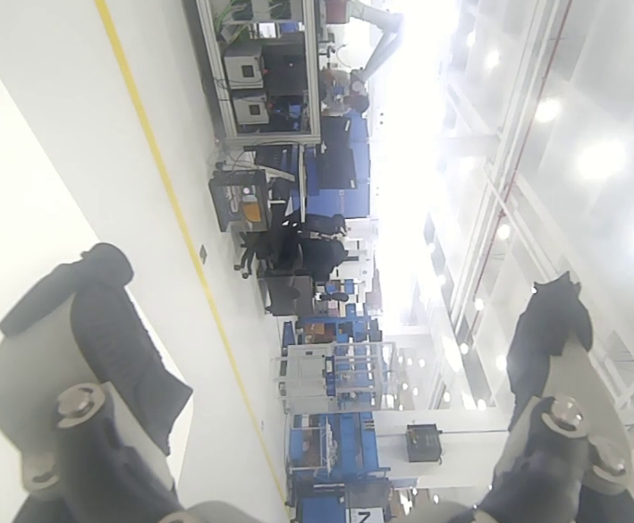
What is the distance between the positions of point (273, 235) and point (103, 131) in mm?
2412

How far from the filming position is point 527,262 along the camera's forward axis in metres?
6.07

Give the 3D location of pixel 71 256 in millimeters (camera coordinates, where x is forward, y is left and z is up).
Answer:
(540, 317, 5)

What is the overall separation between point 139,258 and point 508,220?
596.0 centimetres

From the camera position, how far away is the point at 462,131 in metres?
6.51

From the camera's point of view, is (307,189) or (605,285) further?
(605,285)

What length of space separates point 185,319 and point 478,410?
234.04 inches

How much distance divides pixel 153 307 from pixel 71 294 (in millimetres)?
2221

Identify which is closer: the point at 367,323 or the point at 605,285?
the point at 605,285

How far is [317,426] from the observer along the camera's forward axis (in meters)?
6.11

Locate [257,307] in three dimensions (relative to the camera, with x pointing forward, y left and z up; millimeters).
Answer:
(4498, 656, -536)

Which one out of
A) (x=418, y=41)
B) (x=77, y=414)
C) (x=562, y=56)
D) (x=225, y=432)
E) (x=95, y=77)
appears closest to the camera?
(x=77, y=414)

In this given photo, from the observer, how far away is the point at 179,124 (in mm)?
2595

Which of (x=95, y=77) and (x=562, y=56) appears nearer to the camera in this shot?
(x=95, y=77)

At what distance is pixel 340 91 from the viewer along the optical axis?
3454mm

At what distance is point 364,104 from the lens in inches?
137.62

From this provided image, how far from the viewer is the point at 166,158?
236.4cm

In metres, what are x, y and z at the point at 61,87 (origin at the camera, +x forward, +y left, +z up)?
(1.552, 0.936, 0.637)

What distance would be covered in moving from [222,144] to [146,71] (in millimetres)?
1280

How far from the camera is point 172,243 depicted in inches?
94.99

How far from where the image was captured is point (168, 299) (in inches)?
91.84

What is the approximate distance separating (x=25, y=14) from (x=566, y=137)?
18.680 ft

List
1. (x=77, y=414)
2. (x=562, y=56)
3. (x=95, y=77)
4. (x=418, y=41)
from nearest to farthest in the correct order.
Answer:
(x=77, y=414), (x=95, y=77), (x=562, y=56), (x=418, y=41)
